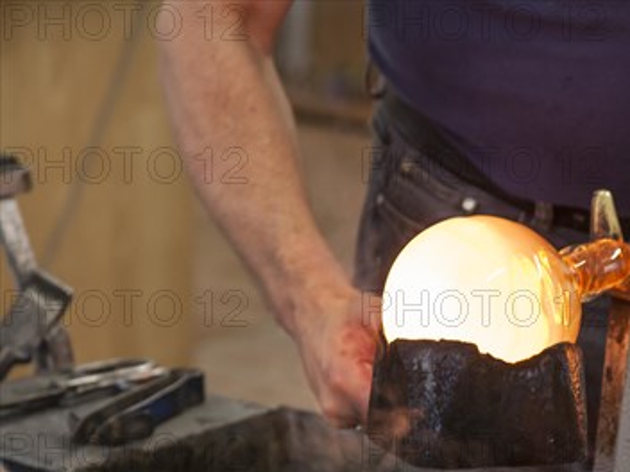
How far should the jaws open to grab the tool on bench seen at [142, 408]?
4 cm
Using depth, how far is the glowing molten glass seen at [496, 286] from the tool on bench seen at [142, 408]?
Roughly 49 cm in a straight line.
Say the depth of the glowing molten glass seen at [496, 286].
Somewhere near 167 cm.
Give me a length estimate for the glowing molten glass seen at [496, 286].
16 cm, roughly.
